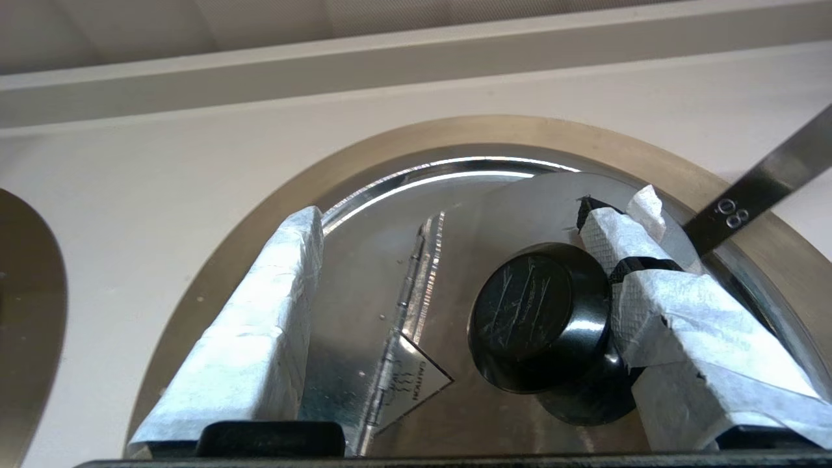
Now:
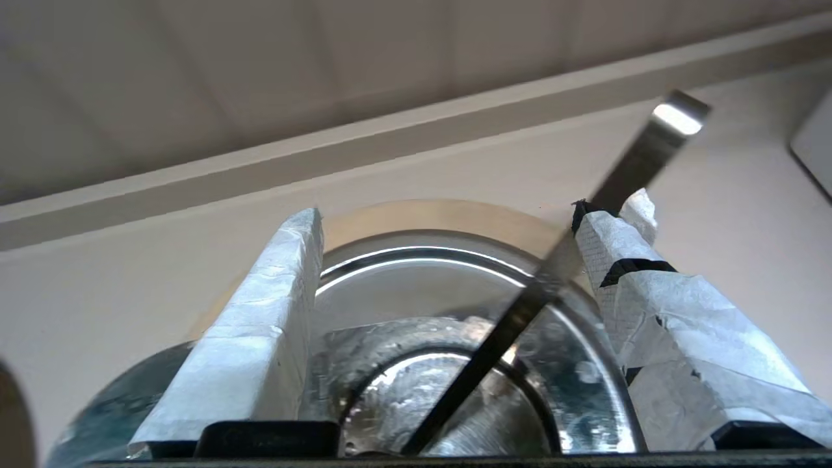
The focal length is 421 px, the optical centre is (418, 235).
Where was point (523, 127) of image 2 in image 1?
[656, 65]
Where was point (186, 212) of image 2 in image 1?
[274, 104]
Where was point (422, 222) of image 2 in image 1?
[539, 138]
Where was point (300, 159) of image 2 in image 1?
[408, 60]
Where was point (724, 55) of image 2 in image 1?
out of view
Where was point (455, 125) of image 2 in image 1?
[584, 48]
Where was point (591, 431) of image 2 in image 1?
hidden
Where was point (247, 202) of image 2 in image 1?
[340, 102]
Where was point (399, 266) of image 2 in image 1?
[511, 177]
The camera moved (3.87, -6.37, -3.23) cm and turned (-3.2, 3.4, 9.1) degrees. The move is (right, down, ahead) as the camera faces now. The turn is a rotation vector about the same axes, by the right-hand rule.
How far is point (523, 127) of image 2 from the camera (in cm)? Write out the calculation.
In image 1: (656, 65)
Lens distortion: small
Corrected for the turn = (656, 65) rotated by (3.2, -3.4, -9.1) degrees = (599, 9)
Parallax in y = 9 - 127 = -118 px
Pixels from centre = 9 - 235 = -226 px
Depth = (focal length × move down - pixels from centre × move ahead) / parallax = (421 × (-6.37) - (-226) × (-3.23)) / (-118) = (-2681.77 - 729.98) / (-118) = -3411.75 / (-118) = 28.9 cm
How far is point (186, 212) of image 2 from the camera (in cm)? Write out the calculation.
In image 1: (274, 104)
Lens distortion: small
Corrected for the turn = (274, 104) rotated by (3.2, -3.4, -9.1) degrees = (221, 102)
Parallax in y = 102 - 212 = -110 px
Pixels from centre = 102 - 235 = -133 px
Depth = (focal length × move down - pixels from centre × move ahead) / parallax = (421 × (-6.37) - (-133) × (-3.23)) / (-110) = (-2681.77 - 429.59) / (-110) = -3111.36 / (-110) = 28.3 cm
